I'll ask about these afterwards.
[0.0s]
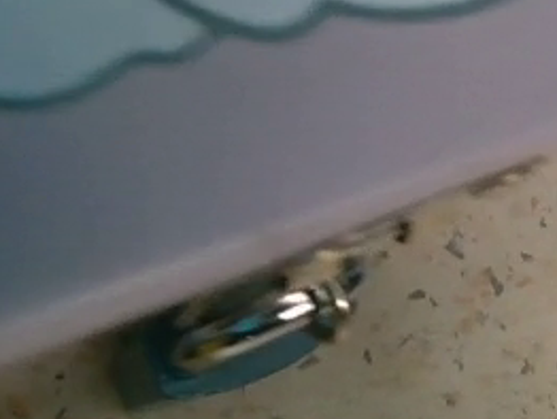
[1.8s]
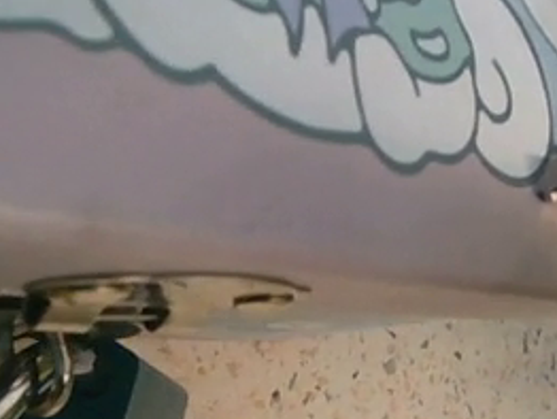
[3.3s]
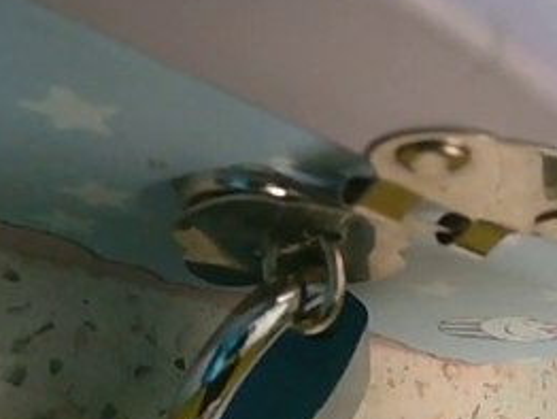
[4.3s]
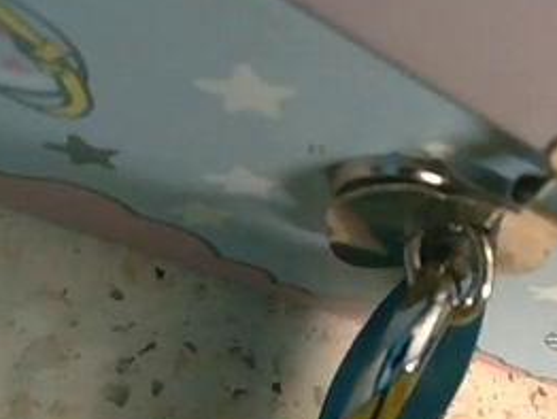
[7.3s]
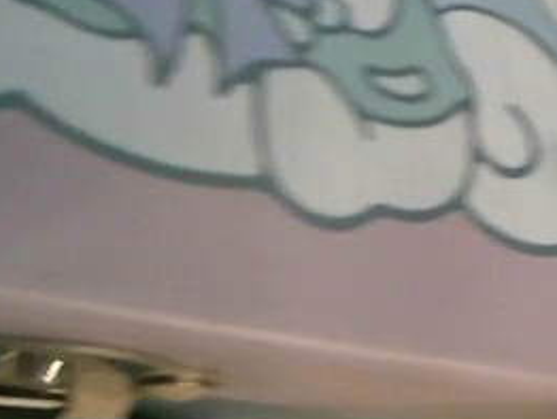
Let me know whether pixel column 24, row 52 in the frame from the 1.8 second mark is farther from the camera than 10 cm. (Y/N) N.
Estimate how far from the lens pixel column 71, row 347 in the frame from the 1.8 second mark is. The camera is 7.7 cm from pixel column 71, row 347 in the frame from the 1.8 second mark.
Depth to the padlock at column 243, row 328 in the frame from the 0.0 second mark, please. It's about 9.8 cm away.
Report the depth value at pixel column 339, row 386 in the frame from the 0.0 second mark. 11.9 cm or so.
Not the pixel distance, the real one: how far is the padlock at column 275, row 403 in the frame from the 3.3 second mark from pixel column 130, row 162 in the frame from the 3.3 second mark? Approximately 2.7 cm.
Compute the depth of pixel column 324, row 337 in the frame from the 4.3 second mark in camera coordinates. About 11.6 cm.
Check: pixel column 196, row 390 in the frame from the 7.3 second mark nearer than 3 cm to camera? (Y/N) N.
